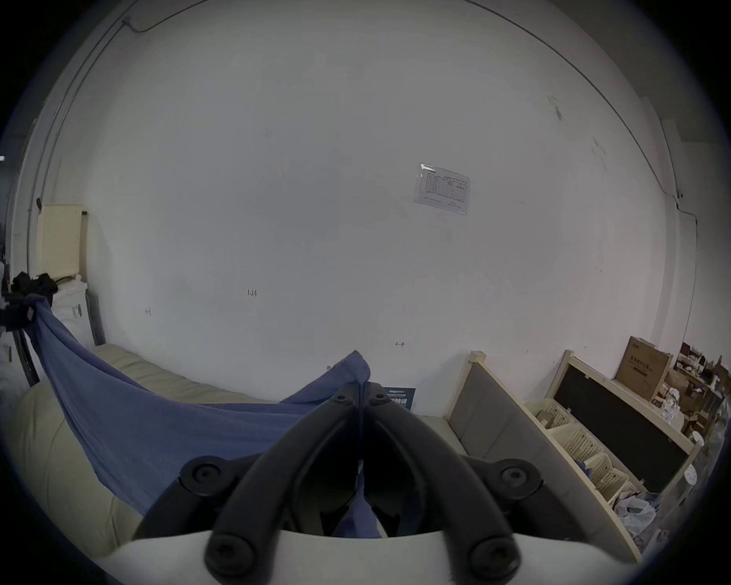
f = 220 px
(1) Tell me the distance between the camera and the spot at pixel x=266, y=134. I need it in centimeters.
Solution: 65.9 cm
(2) Find the distance between the spot at pixel x=185, y=382 and the camera. I need it in centimeters.
Solution: 75.6 cm
(3) the spot at pixel x=177, y=336 vs the spot at pixel x=501, y=408, which is further away
Solution: the spot at pixel x=177, y=336
(4) Can you estimate how far the spot at pixel x=267, y=270 is from the spot at pixel x=266, y=134 in centimeters?
Solution: 54.4 cm
